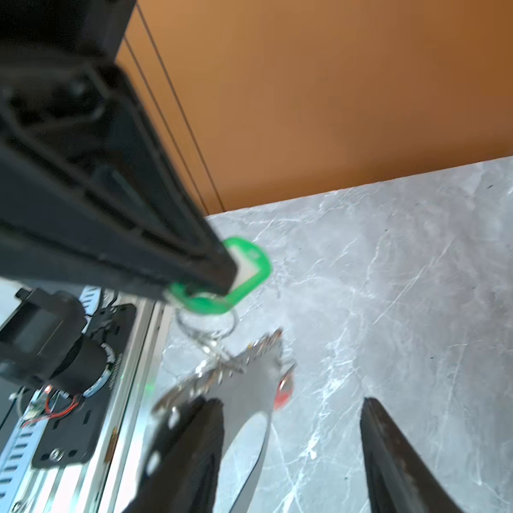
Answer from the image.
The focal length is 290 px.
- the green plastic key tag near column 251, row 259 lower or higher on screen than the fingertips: higher
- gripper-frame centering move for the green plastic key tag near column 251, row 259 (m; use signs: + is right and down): [-0.014, -0.033]
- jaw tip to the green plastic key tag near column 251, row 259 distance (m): 0.052
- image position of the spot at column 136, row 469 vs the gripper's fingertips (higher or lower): lower
